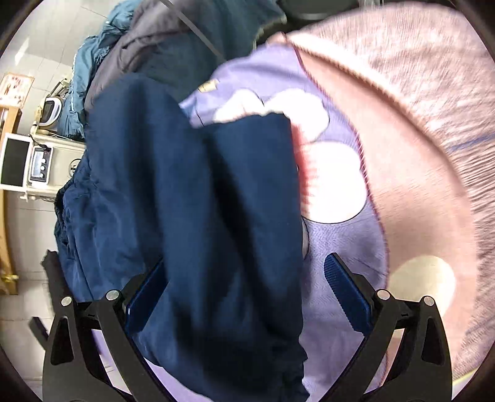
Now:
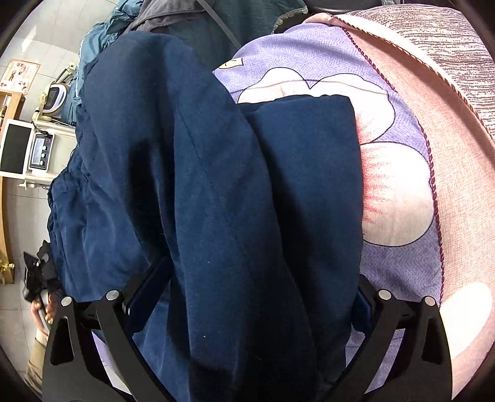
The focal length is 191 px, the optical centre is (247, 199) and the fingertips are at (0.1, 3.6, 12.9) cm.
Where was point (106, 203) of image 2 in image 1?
[113, 204]
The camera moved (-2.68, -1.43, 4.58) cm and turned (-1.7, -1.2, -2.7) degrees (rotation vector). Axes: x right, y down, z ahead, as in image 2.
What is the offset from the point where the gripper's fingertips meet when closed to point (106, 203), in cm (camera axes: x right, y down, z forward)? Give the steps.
Same point in image 1: (113, 204)
Lens distortion: too large to triangulate
Depth by eye ≈ 17.9 cm
Right of the camera ≈ -16.4 cm
Down from the camera ≈ 0.5 cm
From the fingertips = (right, down, depth) - fingertips = (-16.4, 0.5, 17.9) - (0.1, 3.6, 12.9) = (-16.5, -3.1, 5.0) cm
If I closed now, would that point be between the fingertips? no
